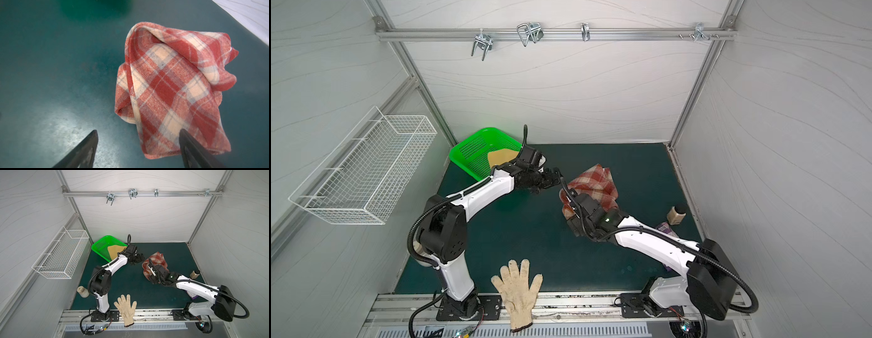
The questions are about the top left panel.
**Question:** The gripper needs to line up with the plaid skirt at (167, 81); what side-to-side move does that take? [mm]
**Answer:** 51 to the right

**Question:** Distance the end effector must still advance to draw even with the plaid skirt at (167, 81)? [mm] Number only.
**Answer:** 74

